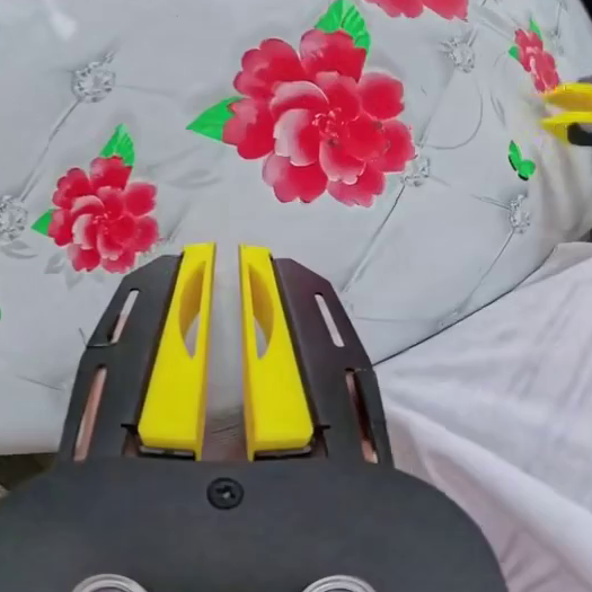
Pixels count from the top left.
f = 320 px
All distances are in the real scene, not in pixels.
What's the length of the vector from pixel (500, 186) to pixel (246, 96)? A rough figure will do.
About 11 inches
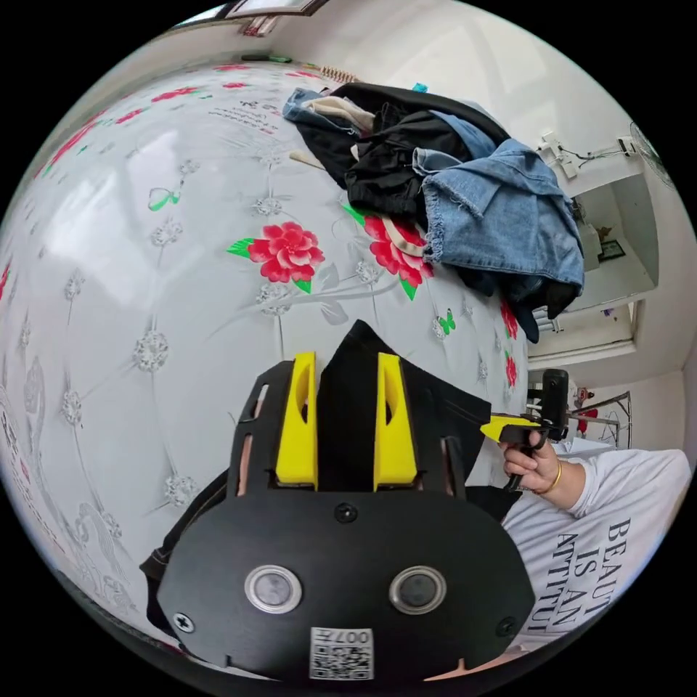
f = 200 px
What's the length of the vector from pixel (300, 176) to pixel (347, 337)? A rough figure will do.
About 12 inches
